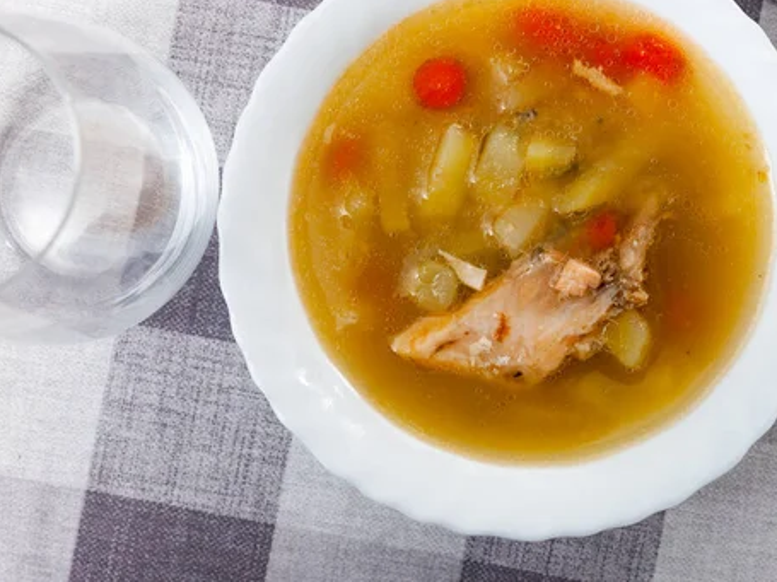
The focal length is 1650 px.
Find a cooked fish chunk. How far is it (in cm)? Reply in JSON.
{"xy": [535, 311], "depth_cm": 60.9}
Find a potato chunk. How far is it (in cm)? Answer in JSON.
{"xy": [449, 174], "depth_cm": 60.7}
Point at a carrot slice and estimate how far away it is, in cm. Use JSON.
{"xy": [654, 57], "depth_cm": 61.4}
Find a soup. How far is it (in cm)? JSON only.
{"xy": [530, 224], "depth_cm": 61.3}
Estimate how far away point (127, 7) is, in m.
0.643
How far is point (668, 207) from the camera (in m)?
0.617
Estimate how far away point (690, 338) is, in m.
0.618
